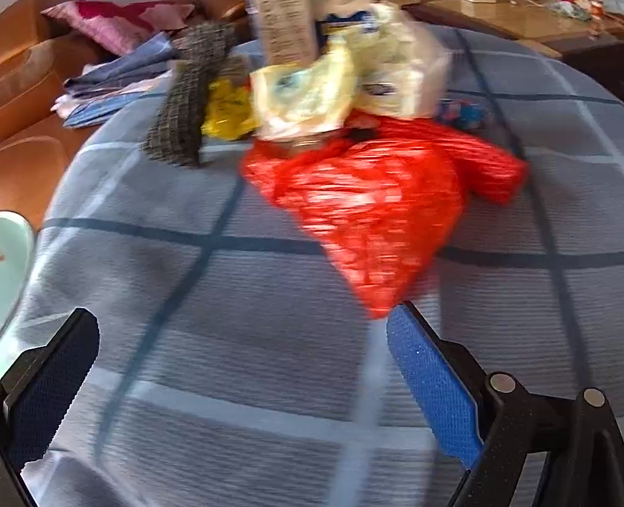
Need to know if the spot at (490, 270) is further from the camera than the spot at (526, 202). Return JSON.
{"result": false}

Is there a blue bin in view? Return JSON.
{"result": false}

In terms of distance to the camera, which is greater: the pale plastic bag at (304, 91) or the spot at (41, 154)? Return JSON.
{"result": "spot at (41, 154)"}

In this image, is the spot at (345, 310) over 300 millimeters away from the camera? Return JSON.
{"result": false}

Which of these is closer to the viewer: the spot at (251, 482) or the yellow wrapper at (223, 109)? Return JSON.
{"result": "spot at (251, 482)"}

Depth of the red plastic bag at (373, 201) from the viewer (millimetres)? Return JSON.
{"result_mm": 194}

